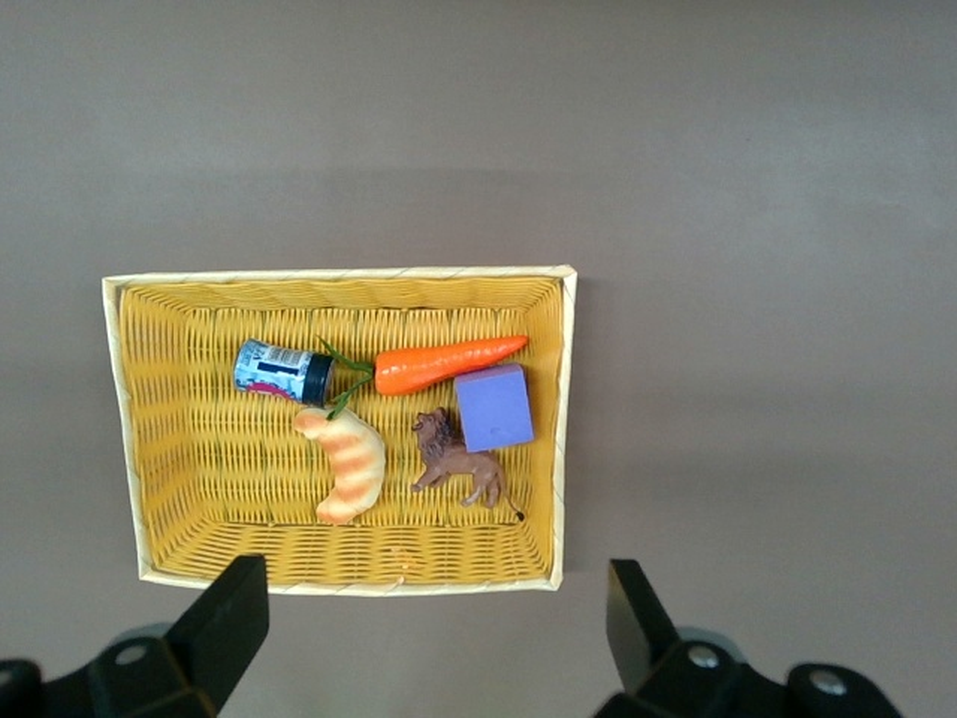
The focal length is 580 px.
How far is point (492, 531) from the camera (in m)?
0.568
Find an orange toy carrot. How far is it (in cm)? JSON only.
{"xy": [399, 373], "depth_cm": 51.7}
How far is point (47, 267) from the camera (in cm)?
53.3
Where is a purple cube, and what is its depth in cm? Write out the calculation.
Location: (494, 395)
Edges: (487, 369), (501, 447)
Size in the image = sqrt((501 - 487)^2 + (447 - 369)^2) = 79 px
Real size ≈ 6.8 cm
Distance = focal length * real size / size in the image = 580 * 6.8 / 79 = 49.9 cm
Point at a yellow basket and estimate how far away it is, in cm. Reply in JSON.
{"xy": [228, 485], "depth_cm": 57.0}
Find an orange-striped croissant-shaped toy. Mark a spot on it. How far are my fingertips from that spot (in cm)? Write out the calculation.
Where the fingertips would meet: pixel (444, 572), depth ≈ 16.4 cm
Orange-striped croissant-shaped toy: pixel (353, 445), depth ≈ 52.6 cm
Ahead = object depth - fingertip depth = 52.6 - 16.4 = 36.2 cm
Right of the fingertips ≈ -10.6 cm
Down from the fingertips ≈ 1.6 cm
Distance = sqrt(ahead^2 + right^2 + down^2) = sqrt(36.2^2 + (-10.6)^2 + 1.6^2) = 37.8 cm
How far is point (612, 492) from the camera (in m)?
0.575
